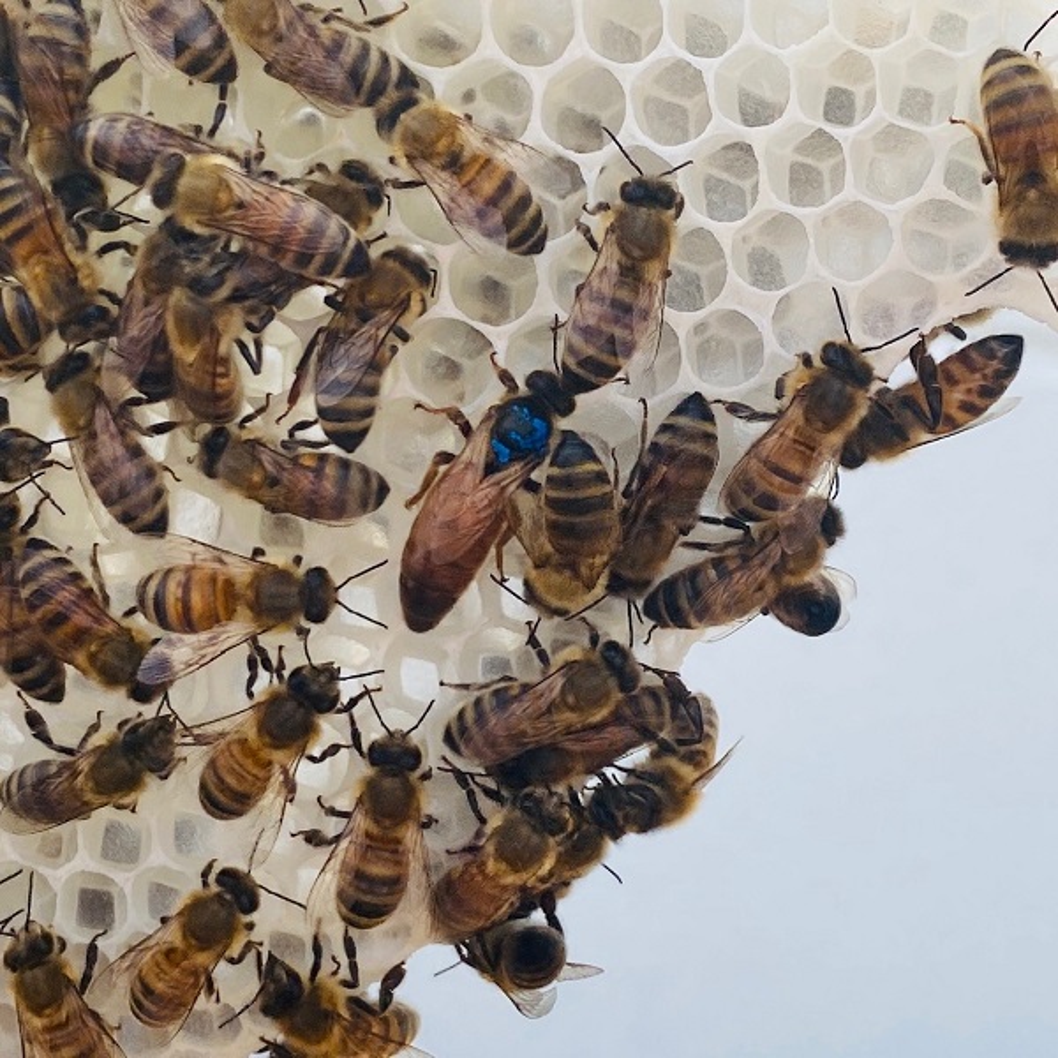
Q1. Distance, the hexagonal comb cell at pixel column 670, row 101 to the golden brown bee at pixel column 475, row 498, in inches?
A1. 1.2 inches

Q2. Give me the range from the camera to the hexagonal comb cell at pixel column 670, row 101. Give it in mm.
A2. 158 millimetres

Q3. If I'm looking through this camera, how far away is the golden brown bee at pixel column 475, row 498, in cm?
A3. 14.8 centimetres

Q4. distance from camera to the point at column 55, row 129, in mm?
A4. 154 millimetres

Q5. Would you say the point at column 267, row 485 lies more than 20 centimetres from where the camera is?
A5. no

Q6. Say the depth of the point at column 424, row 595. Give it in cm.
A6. 15.0 centimetres

